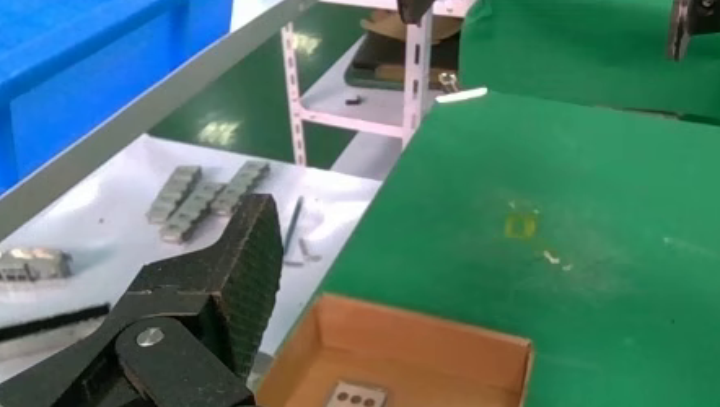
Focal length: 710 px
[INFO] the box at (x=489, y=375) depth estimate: 0.565 m
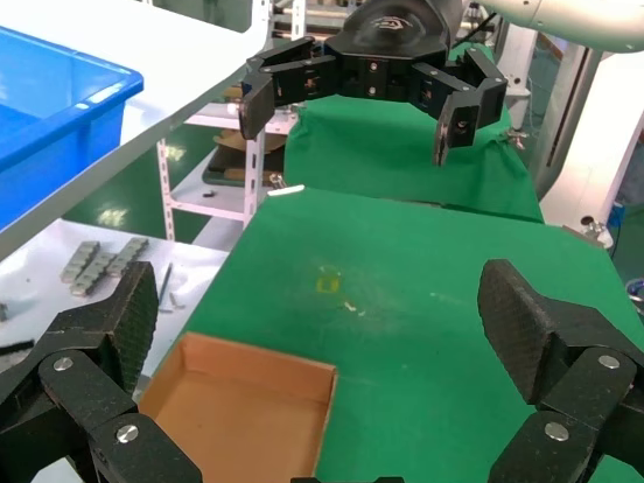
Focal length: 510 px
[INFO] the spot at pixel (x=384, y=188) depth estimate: 1.452 m
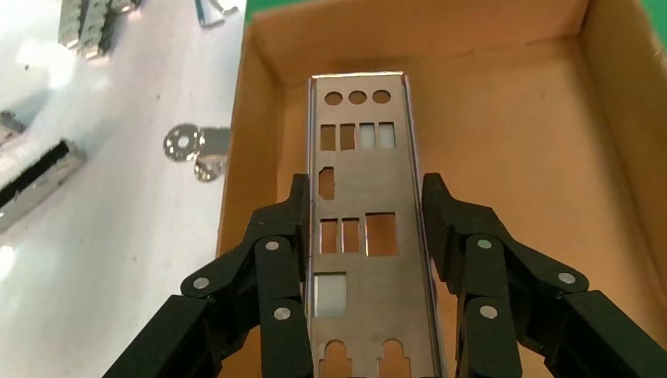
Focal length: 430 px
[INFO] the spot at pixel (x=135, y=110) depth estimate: 0.450 m
